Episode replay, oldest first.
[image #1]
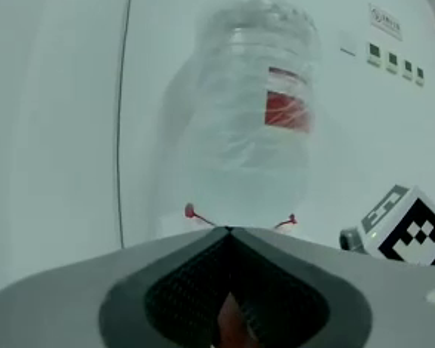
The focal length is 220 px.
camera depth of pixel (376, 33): 27 inches
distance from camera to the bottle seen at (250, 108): 13 inches
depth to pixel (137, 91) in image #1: 20 inches
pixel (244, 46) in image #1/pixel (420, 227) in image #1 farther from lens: Pixel (244, 46) in image #1
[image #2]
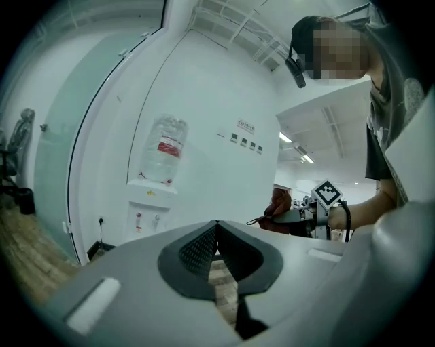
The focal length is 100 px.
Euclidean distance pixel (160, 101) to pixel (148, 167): 25 inches
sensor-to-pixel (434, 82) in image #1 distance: 34 inches
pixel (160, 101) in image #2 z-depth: 29 inches
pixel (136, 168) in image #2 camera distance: 27 inches
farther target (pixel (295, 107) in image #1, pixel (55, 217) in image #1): Pixel (55, 217) in image #1
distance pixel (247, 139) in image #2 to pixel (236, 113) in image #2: 13 inches
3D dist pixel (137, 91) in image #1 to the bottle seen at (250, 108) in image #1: 12 inches
